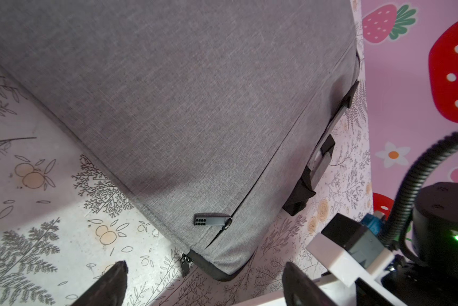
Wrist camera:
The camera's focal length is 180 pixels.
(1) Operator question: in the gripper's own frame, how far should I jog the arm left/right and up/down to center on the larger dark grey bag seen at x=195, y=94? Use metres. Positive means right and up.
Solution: (-0.008, 0.073)
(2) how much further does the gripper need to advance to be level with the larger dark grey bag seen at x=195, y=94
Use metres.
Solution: 0.072
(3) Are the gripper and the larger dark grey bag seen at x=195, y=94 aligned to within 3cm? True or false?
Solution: false
